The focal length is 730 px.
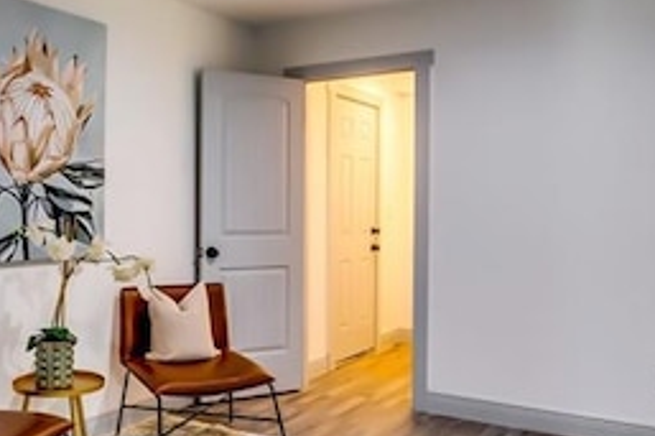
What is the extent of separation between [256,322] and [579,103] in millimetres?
2149

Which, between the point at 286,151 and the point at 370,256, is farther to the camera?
the point at 370,256

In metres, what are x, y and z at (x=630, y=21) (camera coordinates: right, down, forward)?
(1.45, -0.97, 3.93)

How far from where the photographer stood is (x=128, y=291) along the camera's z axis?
3.62 meters

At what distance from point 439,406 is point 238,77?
2241mm

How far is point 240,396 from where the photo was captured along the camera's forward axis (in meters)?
4.39

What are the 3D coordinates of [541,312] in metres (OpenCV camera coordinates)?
(1.08, 0.50, 4.11)

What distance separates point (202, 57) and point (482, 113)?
1648 mm

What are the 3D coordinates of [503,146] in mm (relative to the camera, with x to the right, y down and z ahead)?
(909, -388, 4191)

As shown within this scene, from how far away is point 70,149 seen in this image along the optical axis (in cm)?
328

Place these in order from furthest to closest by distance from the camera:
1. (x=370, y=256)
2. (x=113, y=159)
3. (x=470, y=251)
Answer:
(x=370, y=256) > (x=470, y=251) > (x=113, y=159)

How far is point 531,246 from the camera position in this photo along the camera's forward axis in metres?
4.13

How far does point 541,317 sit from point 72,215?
2.50 meters

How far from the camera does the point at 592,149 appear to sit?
400 centimetres

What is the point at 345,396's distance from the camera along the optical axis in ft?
15.2

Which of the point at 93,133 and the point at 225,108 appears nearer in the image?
the point at 93,133

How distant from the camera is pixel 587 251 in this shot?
4.01 m

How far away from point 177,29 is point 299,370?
2.25 metres

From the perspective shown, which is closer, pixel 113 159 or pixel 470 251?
pixel 113 159

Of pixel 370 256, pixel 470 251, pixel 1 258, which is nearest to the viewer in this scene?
pixel 1 258

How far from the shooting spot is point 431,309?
435cm

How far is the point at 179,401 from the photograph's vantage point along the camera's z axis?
409 centimetres

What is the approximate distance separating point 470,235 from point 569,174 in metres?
0.59
